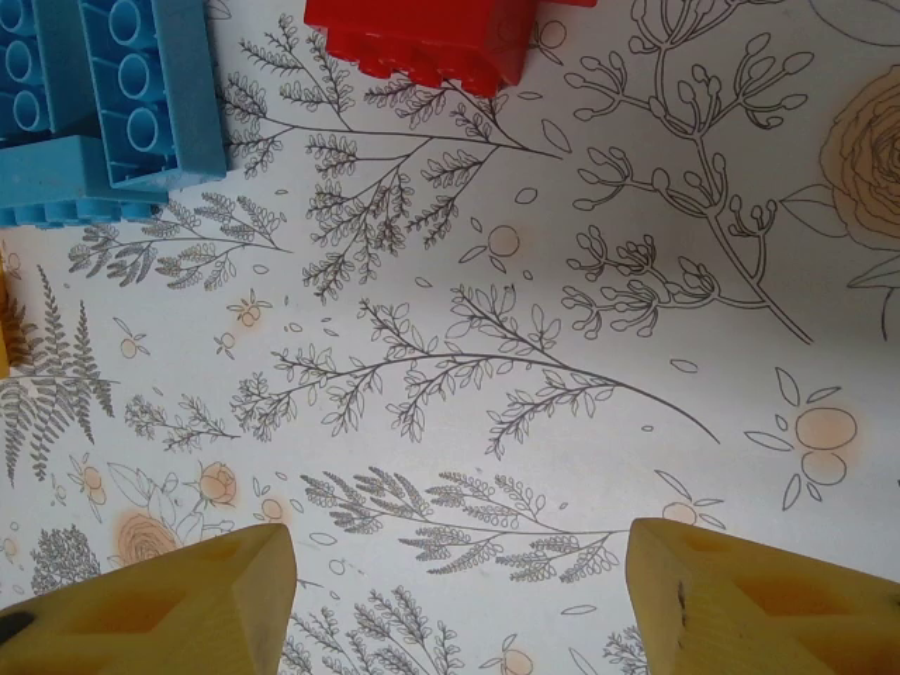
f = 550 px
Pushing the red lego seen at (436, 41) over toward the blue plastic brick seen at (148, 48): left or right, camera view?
Left
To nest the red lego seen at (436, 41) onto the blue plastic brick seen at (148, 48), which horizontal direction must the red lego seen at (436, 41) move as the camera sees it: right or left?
Left
